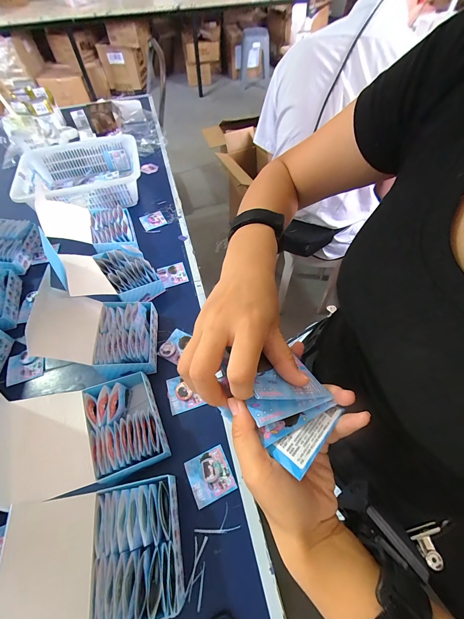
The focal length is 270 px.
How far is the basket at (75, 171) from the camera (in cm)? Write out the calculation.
Opposite edges: (15, 172), (141, 170)
True size ≈ 38.8 cm
Size in the image = √((141 − 15)² + (172 − 170)²) = 126 px
Depth = focal length × true size ÷ size in the image = 270 × 38.8 ÷ 126 = 83.1 cm
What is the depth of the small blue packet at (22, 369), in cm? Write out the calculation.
Opposite edges: (6, 369), (44, 369)
True size ≈ 7.8 cm
Size in the image = 44 − 6 = 38 px
Depth = focal length × true size ÷ size in the image = 270 × 7.8 ÷ 38 = 55.4 cm
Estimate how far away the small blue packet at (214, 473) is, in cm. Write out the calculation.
Opposite edges: (201, 453), (219, 499)
True size ≈ 8.0 cm
Size in the image = √((219 − 201)² + (499 − 453)²) = 49 px
Depth = focal length × true size ÷ size in the image = 270 × 8.0 ÷ 49 = 44.1 cm
